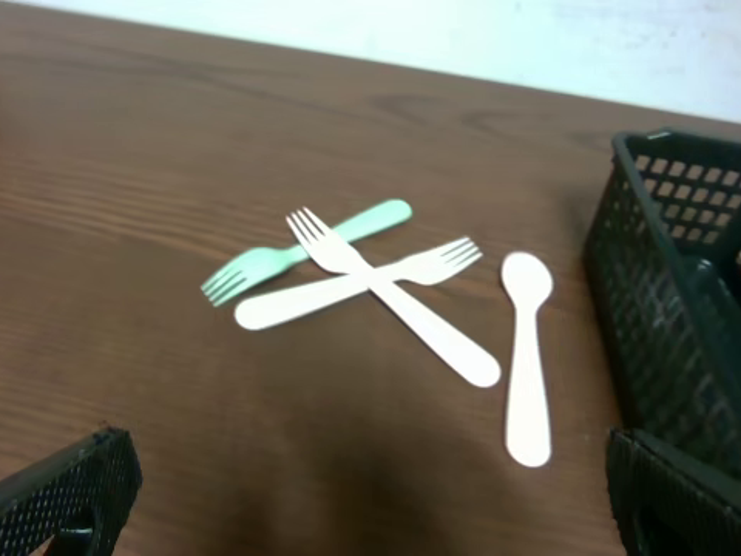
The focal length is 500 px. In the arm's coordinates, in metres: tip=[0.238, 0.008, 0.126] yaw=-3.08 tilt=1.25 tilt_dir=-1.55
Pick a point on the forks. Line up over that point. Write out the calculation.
Forks: pixel (378, 286)
Where the gripper would land: below the picture
Error right in the picture ≈ 0.025 m
Error up in the picture ≈ 0.172 m
Picture right, in the arm's axes = (cos(yaw), sin(yaw)) = (cos(-3.08), sin(-3.08)) = (-0.998, -0.062)
Picture up, in the arm's axes = (-sin(yaw), cos(yaw)) = (0.062, -0.998)
Move = error right · picture right + error up · picture up = 0.025 · (-0.998, -0.062) + 0.172 · (0.062, -0.998) = (-0.014, -0.173) m
New position = tip + move = (0.238, 0.008) + (-0.014, -0.173) = (0.224, -0.165) m
Length of the move = √((-0.014)² + (-0.173)²) = 0.174 m
Lined up to begin with (within 0.02 m)? 0.174 ≥ 0.02, so no
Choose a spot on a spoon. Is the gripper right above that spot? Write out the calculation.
Spoon: pixel (528, 362)
Where the gripper would land: below the picture
Error right in the picture ≈ 0.112 m
Error up in the picture ≈ 0.127 m
Picture right, in the arm's axes = (cos(yaw), sin(yaw)) = (cos(-3.08), sin(-3.08)) = (-0.998, -0.062)
Picture up, in the arm's axes = (-sin(yaw), cos(yaw)) = (0.062, -0.998)
Move = error right · picture right + error up · picture up = 0.112 · (-0.998, -0.062) + 0.127 · (0.062, -0.998) = (-0.104, -0.134) m
New position = tip + move = (0.238, 0.008) + (-0.104, -0.134) = (0.134, -0.126) m
Length of the move = √((-0.104)² + (-0.134)²) = 0.170 m
Lined up (within 0.02 m)? 0.170 ≥ 0.02, so no
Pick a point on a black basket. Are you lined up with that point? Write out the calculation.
Black basket: pixel (735, 294)
Where the gripper would land: below the picture
Error right in the picture ≈ 0.273 m
Error up in the picture ≈ 0.194 m
Picture right, in the arm's axes = (cos(yaw), sin(yaw)) = (cos(-3.08), sin(-3.08)) = (-0.998, -0.062)
Picture up, in the arm's axes = (-sin(yaw), cos(yaw)) = (0.062, -0.998)
Move = error right · picture right + error up · picture up = 0.273 · (-0.998, -0.062) + 0.194 · (0.062, -0.998) = (-0.260, -0.211) m
New position = tip + move = (0.238, 0.008) + (-0.260, -0.211) = (-0.022, -0.203) m
Length of the move = √((-0.260)² + (-0.211)²) = 0.335 m
Lined up (within 0.02 m)? 0.335 ≥ 0.02, so no
